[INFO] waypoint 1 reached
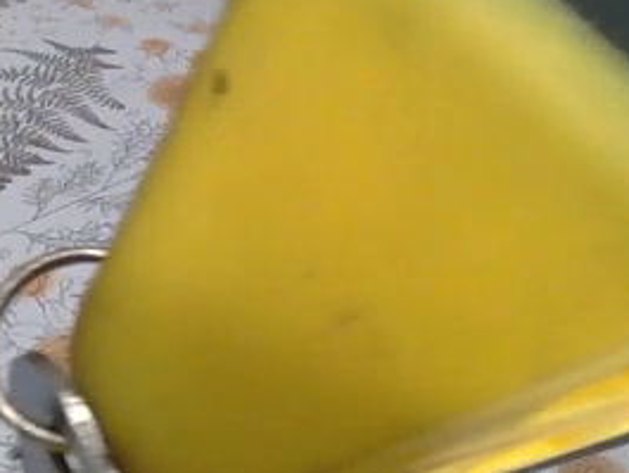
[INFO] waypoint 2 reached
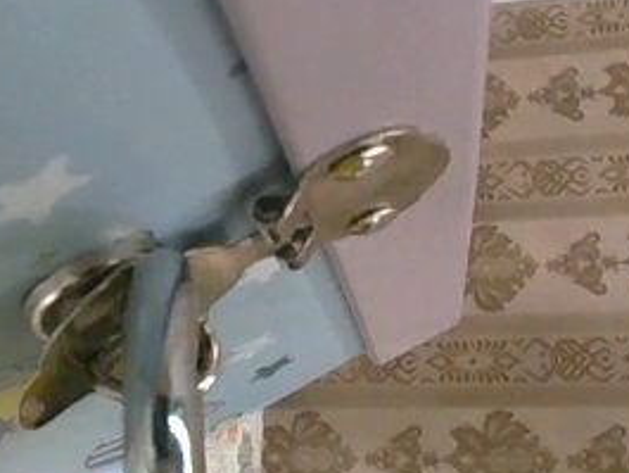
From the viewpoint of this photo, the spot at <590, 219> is 728 millimeters away.
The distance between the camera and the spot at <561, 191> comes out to 738 millimeters.
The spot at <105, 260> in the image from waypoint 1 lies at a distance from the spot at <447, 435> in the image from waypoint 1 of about 23 millimeters.
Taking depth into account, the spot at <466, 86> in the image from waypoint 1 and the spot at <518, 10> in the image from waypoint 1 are 4 millimeters apart.
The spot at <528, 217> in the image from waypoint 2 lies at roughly 733 millimeters from the camera.
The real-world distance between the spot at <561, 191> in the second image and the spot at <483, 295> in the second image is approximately 103 millimeters.
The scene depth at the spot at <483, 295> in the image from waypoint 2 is 716 millimeters.
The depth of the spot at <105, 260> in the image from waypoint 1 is 58 millimeters.
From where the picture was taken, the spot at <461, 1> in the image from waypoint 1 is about 47 millimeters away.
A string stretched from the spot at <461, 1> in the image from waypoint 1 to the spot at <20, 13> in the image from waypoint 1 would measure 590 millimeters.
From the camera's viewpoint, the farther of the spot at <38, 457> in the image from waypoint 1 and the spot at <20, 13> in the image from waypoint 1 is the spot at <20, 13> in the image from waypoint 1.
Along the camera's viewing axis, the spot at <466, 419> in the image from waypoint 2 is 685 millimeters out.
